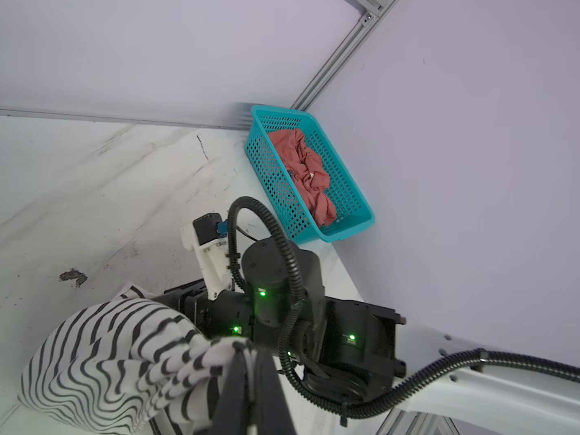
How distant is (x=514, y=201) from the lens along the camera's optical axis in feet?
1.954

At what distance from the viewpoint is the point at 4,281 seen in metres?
0.297

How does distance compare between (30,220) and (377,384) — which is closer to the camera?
(377,384)

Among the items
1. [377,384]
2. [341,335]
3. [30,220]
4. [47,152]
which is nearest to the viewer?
[377,384]

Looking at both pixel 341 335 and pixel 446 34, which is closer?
pixel 341 335

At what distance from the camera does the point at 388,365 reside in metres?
0.244

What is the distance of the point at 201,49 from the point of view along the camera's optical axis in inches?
20.05

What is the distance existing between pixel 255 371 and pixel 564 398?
0.836 feet

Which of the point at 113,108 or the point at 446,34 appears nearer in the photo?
the point at 113,108

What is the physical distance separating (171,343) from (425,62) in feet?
2.344

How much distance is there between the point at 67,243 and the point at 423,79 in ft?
2.438

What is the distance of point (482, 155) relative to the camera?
0.611m

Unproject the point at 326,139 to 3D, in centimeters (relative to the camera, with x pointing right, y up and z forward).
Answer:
(9.6, 20.8, 80.0)

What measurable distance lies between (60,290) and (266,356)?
15.12 inches

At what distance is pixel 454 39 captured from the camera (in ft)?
1.967

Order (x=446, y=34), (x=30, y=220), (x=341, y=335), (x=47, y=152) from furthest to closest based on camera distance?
(x=446, y=34) → (x=47, y=152) → (x=30, y=220) → (x=341, y=335)

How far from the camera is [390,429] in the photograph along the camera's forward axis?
58.8cm

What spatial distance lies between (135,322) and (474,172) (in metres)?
0.676

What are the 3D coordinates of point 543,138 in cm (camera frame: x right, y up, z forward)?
(44.5, 13.3, 55.5)

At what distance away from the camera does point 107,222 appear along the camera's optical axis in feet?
1.337

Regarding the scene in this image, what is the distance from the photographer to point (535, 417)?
22.0 cm

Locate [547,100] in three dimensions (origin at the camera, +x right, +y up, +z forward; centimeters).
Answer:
(44.2, 19.2, 54.2)

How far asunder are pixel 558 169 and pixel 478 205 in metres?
0.126
